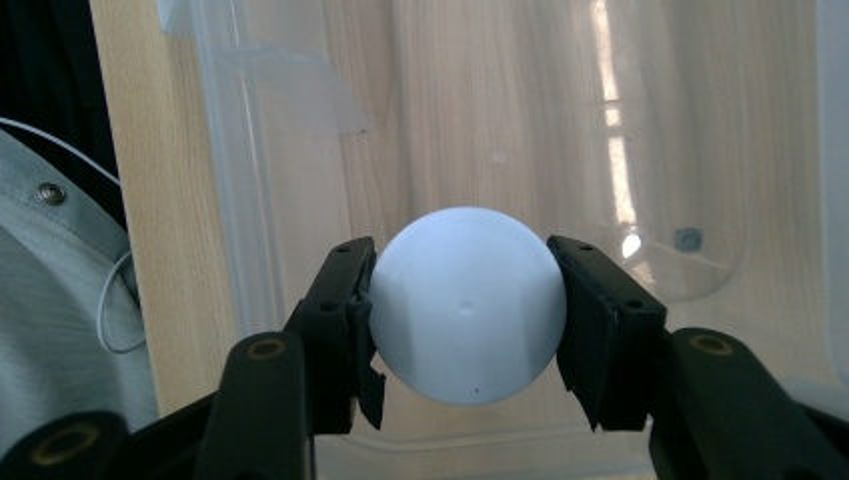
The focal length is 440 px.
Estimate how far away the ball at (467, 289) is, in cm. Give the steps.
Physical size ~ 3.9 cm
Endpoints: (467, 209), (467, 405)
Apparent size = 405 - 209 = 196 px
Depth = focal length * physical size / apparent size = 440 * 3.9 / 196 = 8.8 cm
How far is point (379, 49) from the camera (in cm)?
18.6
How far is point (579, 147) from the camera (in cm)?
18.8
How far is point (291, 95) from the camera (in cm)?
18.8
